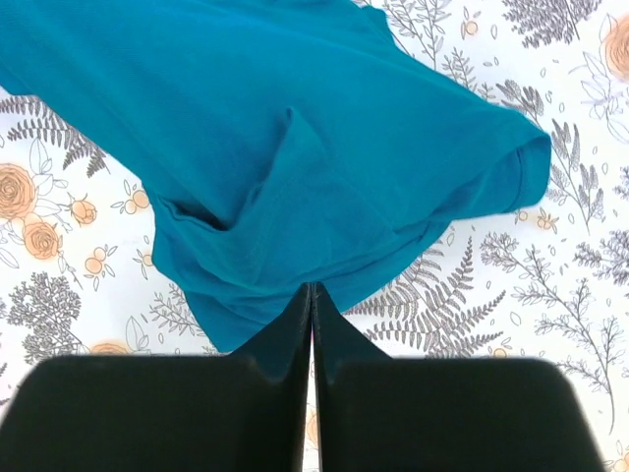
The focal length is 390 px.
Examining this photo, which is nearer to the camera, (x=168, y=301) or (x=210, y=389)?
(x=210, y=389)

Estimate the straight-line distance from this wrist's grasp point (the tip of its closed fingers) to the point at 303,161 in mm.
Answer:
59

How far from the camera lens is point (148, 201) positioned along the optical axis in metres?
0.265

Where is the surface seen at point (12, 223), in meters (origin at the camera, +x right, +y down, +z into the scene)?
(-0.219, -0.012, 0.276)

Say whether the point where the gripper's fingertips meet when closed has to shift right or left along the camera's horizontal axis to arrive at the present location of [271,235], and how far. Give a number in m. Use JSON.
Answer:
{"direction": "left", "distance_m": 0.019}

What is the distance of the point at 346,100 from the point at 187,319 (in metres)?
0.186

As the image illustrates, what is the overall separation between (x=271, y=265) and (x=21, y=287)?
0.699ft

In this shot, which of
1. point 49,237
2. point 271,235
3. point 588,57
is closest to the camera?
point 271,235

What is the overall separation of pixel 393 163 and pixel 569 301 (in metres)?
0.161

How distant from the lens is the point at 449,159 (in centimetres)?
20.0

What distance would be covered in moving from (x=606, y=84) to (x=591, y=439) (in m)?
0.284

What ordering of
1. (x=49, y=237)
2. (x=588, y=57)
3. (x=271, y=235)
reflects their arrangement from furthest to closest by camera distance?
(x=49, y=237) > (x=588, y=57) > (x=271, y=235)

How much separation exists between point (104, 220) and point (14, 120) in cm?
9.4

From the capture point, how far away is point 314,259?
19.9 centimetres

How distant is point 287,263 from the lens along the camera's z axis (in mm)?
197

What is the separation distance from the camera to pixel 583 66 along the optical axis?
0.776 feet

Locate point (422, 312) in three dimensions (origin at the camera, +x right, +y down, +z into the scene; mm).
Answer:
(72, 49, 261)

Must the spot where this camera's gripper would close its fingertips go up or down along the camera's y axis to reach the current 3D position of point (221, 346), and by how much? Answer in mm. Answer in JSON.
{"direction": "down", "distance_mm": 50}

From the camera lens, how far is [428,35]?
0.241 metres

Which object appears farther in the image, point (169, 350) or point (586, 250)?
point (169, 350)

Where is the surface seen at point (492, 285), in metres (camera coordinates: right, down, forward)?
(0.118, 0.030, 0.255)

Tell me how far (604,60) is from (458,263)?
15.2 cm

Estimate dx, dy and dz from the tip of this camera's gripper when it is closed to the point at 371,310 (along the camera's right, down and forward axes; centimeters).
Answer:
(4.0, 2.8, 11.4)

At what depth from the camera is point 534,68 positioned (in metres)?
0.239

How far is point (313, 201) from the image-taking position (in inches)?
7.30

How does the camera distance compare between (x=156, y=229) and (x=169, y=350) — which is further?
(x=169, y=350)

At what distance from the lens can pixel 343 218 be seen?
19.1 centimetres
